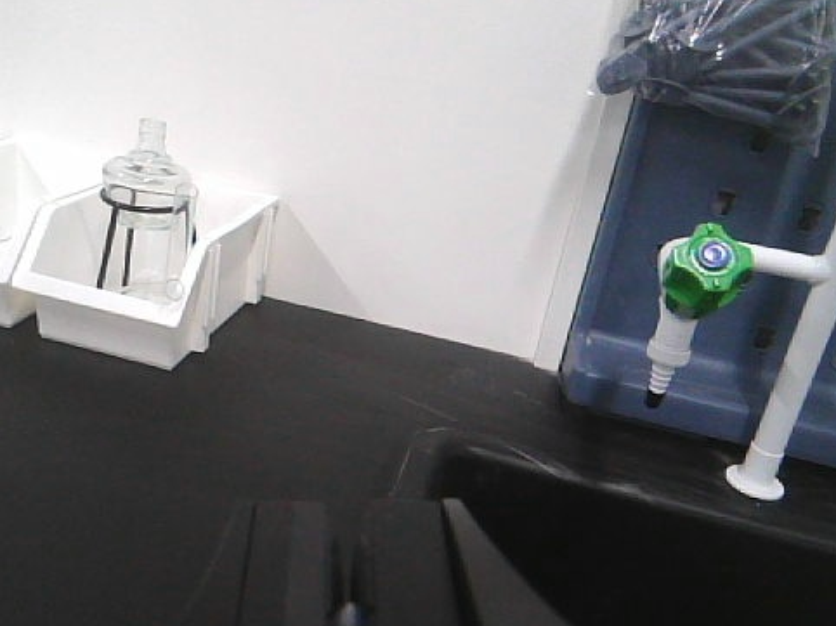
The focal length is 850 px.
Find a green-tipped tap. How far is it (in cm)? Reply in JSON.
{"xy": [706, 269], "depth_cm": 46.2}
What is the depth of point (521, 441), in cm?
71.1
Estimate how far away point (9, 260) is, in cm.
73.4
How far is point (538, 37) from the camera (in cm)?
76.1
